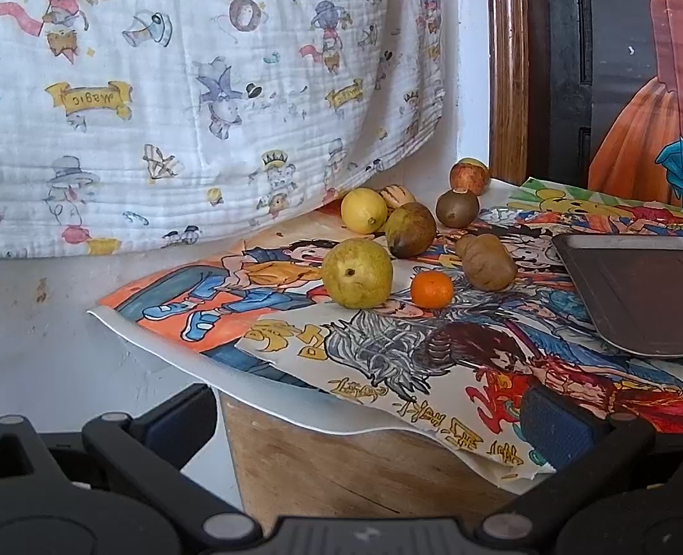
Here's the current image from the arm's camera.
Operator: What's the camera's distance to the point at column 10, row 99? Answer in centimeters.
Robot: 25.5 cm
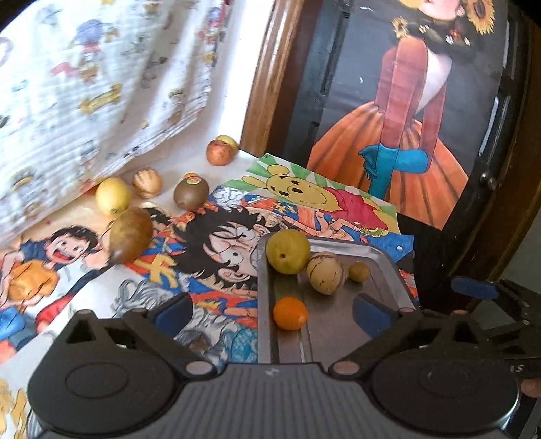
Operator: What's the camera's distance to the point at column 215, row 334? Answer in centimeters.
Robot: 20.9 cm
